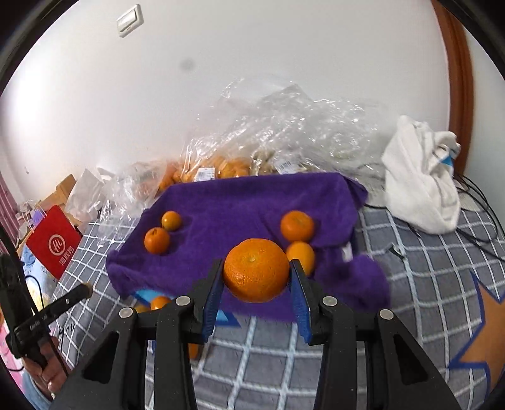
Does the round orange at pixel (256, 266) span more than 0.08 meters in width?
Answer:
no
The white cloth at pixel (421, 194) stays where it is. Does the purple cloth at pixel (221, 212) need to be moved left or right to reach it?
Answer:
right
In this photo, with respect to the white cloth at pixel (421, 194), does the round orange at pixel (256, 266) appear left or right?
Answer:
left
